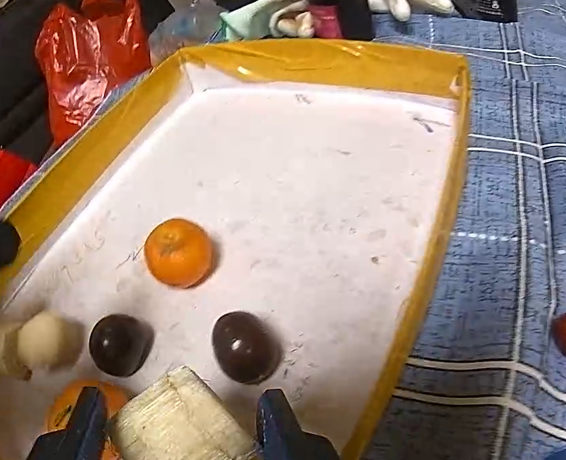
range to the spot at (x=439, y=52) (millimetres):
230
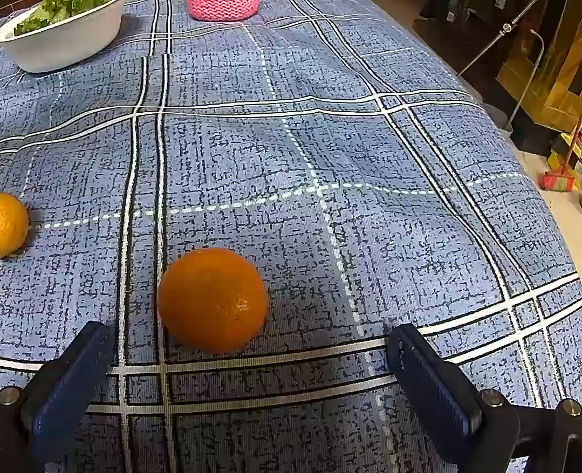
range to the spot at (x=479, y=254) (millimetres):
132
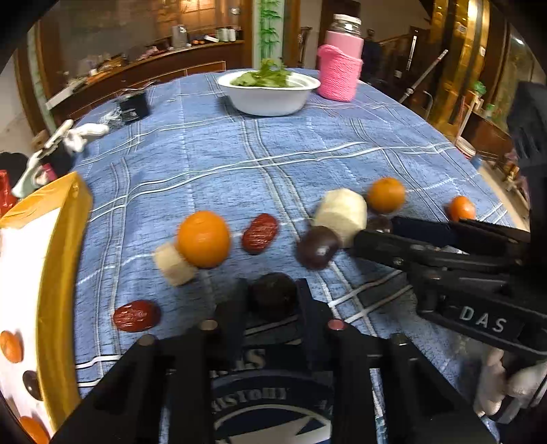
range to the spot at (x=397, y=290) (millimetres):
124
